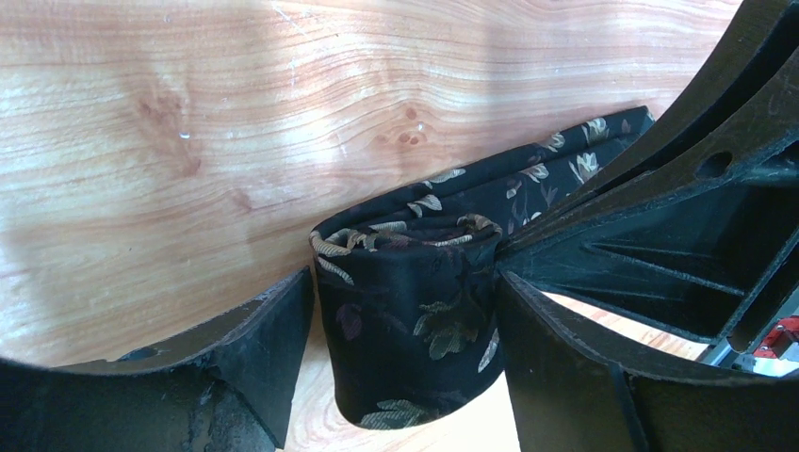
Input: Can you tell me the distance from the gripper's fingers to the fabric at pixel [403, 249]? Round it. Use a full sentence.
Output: The separation between the fingertips and the fabric at pixel [403, 249] measures 0.03m.
